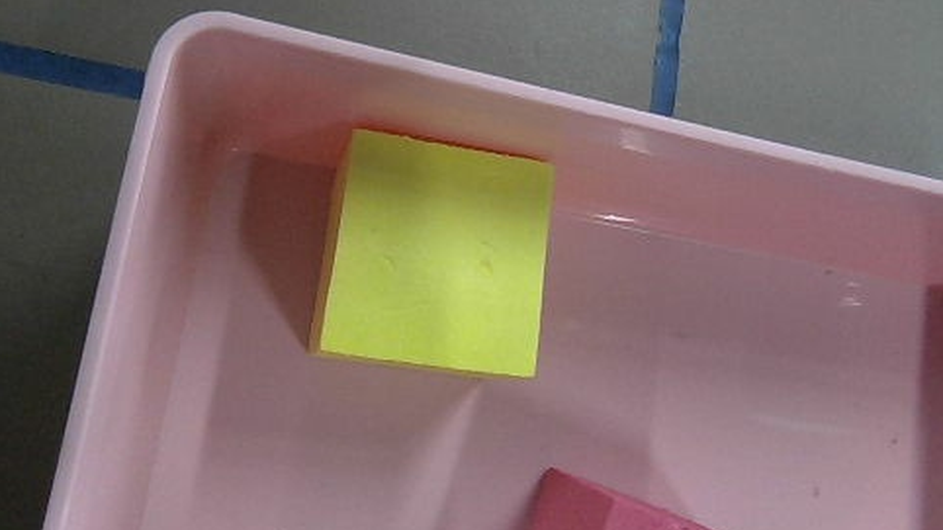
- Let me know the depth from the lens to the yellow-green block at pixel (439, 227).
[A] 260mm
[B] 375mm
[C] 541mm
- [A] 260mm
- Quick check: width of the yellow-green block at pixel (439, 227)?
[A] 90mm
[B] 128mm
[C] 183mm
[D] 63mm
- [D] 63mm
